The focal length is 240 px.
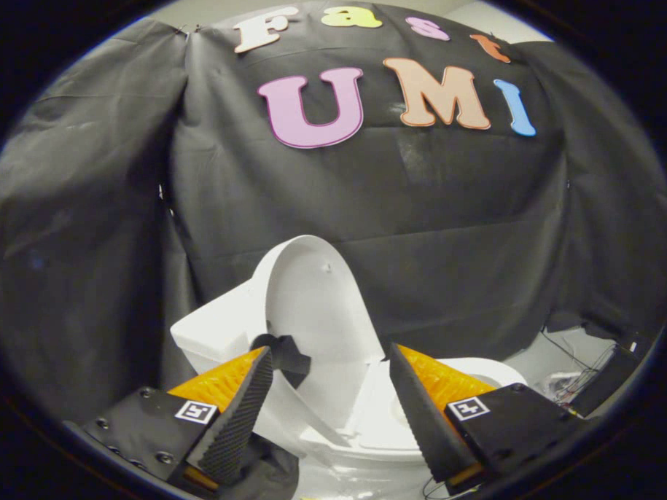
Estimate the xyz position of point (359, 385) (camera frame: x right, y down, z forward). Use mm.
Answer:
(62, 364, 476)

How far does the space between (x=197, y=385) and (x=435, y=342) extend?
0.86 meters

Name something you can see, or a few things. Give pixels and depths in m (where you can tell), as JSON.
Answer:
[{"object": "tank", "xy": [213, 330], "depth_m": 0.237}, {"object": "toilet", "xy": [330, 425]}, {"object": "cloth wall", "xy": [417, 199], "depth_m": 0.637}]

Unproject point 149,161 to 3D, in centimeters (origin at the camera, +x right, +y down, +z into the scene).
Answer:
(-50.2, -28.5, 46.1)

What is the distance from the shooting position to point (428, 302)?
71.5 cm

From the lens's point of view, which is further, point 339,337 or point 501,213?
point 501,213

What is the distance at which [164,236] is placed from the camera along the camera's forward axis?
556mm

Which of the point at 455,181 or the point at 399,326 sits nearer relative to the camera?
the point at 455,181

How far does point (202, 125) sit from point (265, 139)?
0.24 metres

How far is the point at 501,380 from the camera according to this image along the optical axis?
346 mm

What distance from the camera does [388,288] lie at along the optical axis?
69.8 centimetres

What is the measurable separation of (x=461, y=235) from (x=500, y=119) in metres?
0.51

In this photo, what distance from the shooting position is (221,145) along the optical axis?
588 mm

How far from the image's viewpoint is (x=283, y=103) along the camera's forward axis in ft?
1.80

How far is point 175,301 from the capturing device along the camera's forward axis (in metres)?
0.52

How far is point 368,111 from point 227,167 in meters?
0.44

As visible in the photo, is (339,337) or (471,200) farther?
(471,200)

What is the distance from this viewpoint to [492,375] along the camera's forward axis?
377 millimetres
